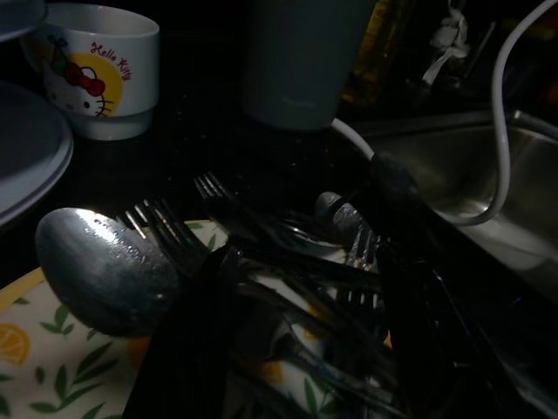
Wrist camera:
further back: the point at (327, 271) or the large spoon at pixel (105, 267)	the point at (327, 271)
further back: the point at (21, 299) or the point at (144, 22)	the point at (144, 22)
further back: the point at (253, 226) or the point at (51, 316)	the point at (253, 226)
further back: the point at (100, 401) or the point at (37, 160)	the point at (37, 160)
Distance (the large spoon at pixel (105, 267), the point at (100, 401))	4.6 cm
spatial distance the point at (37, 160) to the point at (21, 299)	10.1 cm
